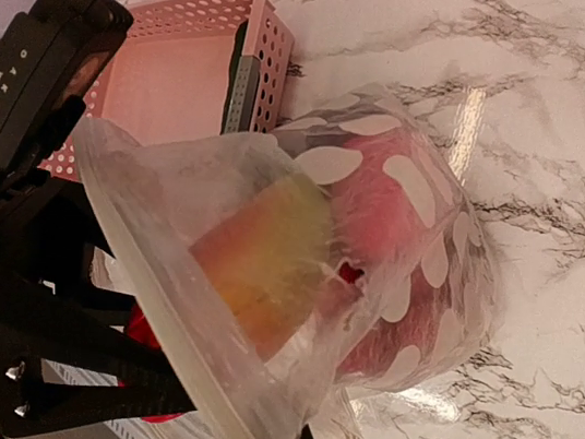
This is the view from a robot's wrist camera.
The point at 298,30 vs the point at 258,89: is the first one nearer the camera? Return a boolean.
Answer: false
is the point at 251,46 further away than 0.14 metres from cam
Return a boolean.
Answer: true
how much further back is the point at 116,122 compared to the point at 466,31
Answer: 0.168 metres
